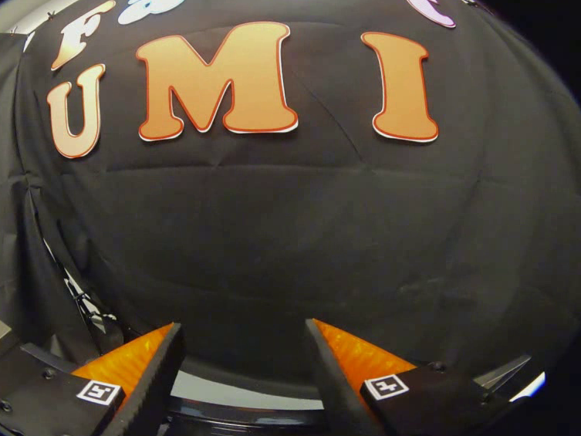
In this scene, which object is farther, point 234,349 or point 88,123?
point 234,349

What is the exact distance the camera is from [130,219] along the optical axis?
0.638m

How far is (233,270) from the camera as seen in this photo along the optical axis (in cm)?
64.2

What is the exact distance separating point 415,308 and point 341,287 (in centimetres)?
25.9

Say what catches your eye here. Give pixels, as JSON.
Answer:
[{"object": "small bright strip", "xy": [530, 387]}]

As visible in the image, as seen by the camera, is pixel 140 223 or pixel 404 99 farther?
pixel 140 223

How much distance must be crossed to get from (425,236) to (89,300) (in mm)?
1283

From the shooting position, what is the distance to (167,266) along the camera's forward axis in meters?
0.677

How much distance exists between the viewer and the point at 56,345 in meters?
0.651

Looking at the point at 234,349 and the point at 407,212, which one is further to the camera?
the point at 234,349

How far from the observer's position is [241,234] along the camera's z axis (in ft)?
1.966

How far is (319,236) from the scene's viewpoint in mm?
579

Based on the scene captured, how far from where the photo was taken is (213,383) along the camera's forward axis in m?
0.831

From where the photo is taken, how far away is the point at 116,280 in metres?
0.783

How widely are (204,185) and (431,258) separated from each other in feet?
1.982

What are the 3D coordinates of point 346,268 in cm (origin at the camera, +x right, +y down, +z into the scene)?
(14.2, 13.8, 60.1)

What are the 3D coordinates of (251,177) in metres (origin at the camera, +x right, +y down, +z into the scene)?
(-0.084, -0.104, 0.545)

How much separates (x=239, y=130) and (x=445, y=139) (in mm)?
471
